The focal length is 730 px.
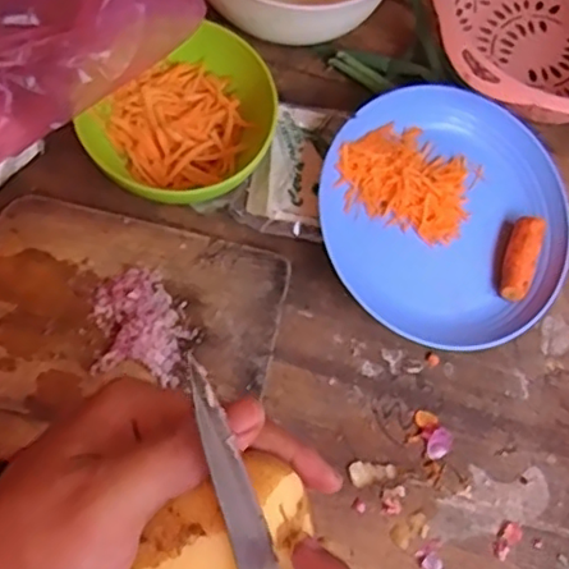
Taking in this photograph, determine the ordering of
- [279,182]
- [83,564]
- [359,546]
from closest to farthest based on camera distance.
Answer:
[83,564] → [359,546] → [279,182]

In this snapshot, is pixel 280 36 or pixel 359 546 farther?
pixel 280 36

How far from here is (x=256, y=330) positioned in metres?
0.58

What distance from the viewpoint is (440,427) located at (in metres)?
0.58

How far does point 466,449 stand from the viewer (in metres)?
0.58

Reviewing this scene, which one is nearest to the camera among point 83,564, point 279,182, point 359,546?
point 83,564

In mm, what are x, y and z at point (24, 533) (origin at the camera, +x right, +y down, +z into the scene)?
(-84, 81, 244)

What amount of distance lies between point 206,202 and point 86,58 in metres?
0.14

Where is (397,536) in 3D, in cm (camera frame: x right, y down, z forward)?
(8.7, 19.4, 55.4)

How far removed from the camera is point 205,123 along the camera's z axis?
607 millimetres

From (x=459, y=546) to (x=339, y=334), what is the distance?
19.2cm

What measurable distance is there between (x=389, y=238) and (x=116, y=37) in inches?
10.22

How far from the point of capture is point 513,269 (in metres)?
0.61

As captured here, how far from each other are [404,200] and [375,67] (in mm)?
146

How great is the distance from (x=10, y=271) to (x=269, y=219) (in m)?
0.20

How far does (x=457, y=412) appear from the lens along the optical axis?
1.933 feet

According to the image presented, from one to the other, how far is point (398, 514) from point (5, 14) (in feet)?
1.51

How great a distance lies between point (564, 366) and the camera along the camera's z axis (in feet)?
1.98

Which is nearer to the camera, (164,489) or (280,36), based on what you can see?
(164,489)

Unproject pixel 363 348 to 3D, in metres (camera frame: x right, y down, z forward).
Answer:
(0.066, 0.053, 0.597)

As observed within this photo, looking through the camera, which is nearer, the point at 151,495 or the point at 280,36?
the point at 151,495

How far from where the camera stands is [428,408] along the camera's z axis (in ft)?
1.93

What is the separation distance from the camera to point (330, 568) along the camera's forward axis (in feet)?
0.82
